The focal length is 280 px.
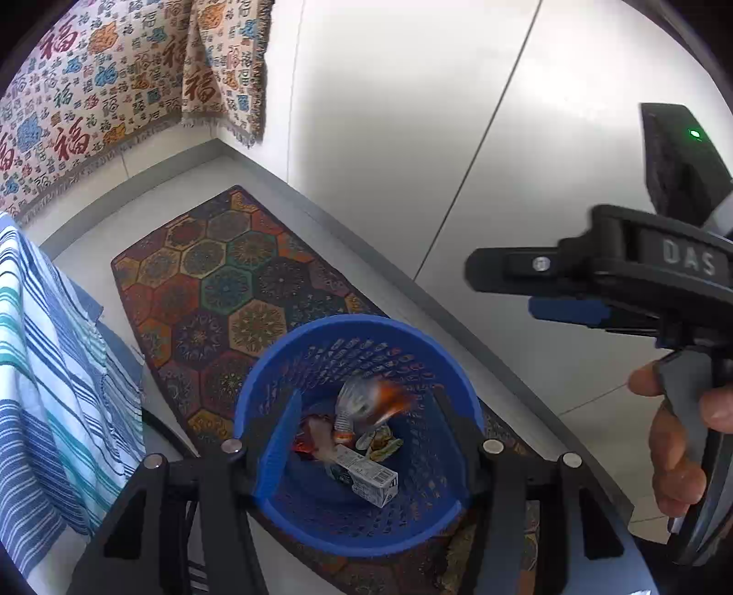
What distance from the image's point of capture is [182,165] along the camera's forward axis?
0.735 m

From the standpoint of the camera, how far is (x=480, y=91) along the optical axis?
0.786 feet

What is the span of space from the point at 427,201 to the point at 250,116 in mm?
501

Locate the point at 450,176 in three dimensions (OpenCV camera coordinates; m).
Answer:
(0.127, -0.199, 0.354)

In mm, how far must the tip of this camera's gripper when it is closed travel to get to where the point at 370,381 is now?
283

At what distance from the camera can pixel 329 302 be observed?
605 mm

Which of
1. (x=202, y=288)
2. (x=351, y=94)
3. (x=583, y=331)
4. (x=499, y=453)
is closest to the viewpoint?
(x=499, y=453)

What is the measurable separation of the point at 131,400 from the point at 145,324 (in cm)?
25.0

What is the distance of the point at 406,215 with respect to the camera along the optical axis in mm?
459

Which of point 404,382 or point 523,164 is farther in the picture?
point 404,382

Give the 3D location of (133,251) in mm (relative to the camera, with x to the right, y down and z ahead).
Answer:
(-629, -176, 574)

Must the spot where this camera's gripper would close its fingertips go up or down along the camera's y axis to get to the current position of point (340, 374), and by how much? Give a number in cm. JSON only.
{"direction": "down", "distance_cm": 5.1}

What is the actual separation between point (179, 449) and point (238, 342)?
0.244 metres

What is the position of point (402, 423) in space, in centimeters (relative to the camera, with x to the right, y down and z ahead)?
(6.7, 17.6, 43.3)

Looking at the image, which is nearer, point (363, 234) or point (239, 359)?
point (239, 359)

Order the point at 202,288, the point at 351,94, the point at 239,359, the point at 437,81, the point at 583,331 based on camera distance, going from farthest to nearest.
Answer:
the point at 202,288, the point at 239,359, the point at 351,94, the point at 583,331, the point at 437,81

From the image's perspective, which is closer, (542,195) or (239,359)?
(542,195)

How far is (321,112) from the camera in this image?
0.427 metres

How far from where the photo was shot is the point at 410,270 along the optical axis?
1.753 feet

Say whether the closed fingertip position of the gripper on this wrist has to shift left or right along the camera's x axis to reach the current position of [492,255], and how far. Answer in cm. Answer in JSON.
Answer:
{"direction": "right", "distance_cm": 5.2}

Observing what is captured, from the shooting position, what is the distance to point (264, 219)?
2.319ft

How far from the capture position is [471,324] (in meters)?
0.496

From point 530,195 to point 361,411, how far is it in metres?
0.381

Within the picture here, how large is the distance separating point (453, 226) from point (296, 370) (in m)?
0.309

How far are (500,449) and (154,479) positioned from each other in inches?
4.05

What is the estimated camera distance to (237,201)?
0.731 meters

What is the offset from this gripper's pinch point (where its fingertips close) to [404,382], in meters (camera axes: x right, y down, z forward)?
(0.060, 0.058, 0.249)
